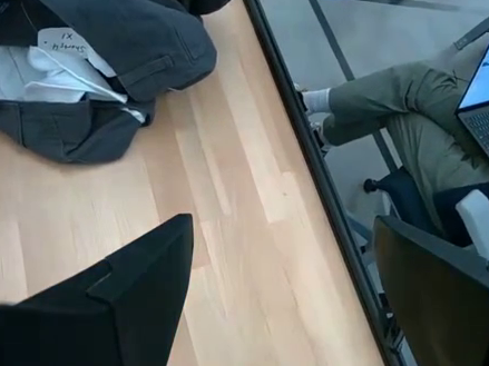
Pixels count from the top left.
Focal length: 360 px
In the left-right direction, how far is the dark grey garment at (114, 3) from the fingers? 14.6cm left.
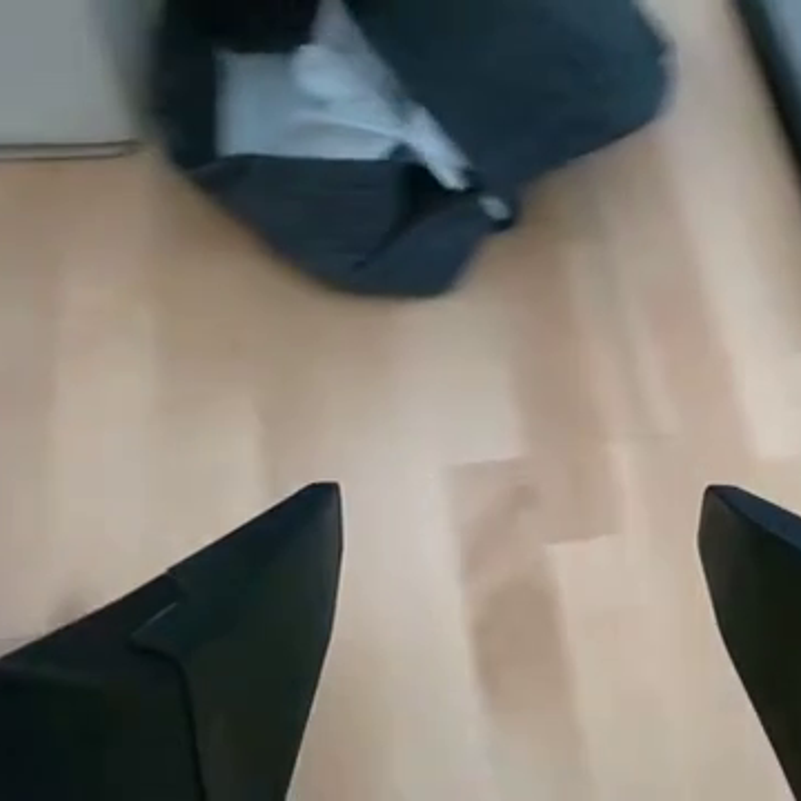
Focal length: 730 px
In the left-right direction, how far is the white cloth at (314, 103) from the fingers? 8.4cm left.
